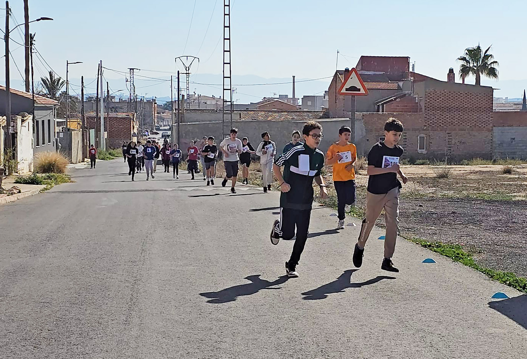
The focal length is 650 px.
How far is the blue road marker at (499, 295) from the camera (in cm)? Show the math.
Opposite edges: (491, 296), (508, 296)
Real size across the view: about 17.4 cm
Size in the image = 508 - 491 = 17 px
Distance from the camera = focal length * real size / size in the image = 650 * 17.4 / 17 = 665.3 cm
